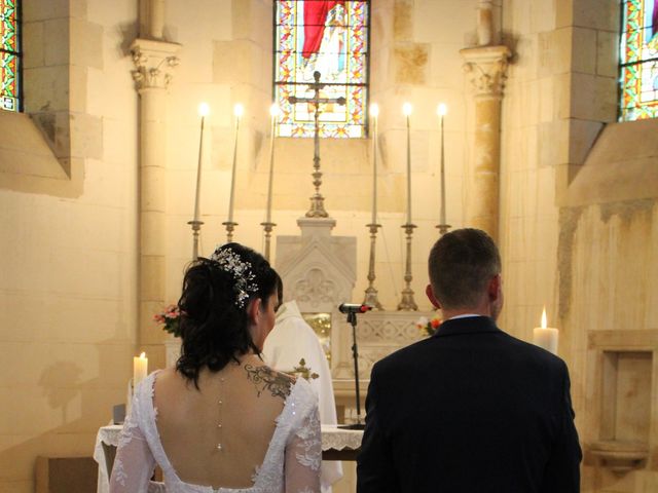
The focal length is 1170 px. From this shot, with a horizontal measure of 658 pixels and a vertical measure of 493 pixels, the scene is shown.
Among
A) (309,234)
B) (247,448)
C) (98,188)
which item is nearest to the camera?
(247,448)

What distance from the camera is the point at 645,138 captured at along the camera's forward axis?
27.4 feet

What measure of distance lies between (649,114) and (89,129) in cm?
417

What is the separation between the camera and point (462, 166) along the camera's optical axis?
9133mm

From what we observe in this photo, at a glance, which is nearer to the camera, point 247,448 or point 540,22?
point 247,448

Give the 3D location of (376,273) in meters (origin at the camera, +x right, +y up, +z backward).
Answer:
(0.37, -0.21, -9.07)

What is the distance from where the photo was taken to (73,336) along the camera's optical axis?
845 centimetres

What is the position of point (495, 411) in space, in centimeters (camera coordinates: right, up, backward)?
(34, -33, -236)

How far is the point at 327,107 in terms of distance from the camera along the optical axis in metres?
9.52

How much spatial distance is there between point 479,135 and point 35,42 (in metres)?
3.45

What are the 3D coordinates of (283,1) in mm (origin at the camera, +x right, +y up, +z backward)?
(-381, 2040, -9711)

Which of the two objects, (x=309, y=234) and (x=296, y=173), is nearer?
(x=309, y=234)

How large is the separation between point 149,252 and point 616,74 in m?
3.77

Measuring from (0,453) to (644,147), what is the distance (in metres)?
4.96

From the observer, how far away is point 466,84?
29.8 ft

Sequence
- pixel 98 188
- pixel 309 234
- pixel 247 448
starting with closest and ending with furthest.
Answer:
pixel 247 448, pixel 309 234, pixel 98 188

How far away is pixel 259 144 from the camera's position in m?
9.37

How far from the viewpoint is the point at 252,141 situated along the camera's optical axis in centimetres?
926

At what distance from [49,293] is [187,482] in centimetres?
596

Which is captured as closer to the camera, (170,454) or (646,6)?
(170,454)

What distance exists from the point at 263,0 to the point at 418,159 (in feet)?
6.06

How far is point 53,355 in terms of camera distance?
8.33 m

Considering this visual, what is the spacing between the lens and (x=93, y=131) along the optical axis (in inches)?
343
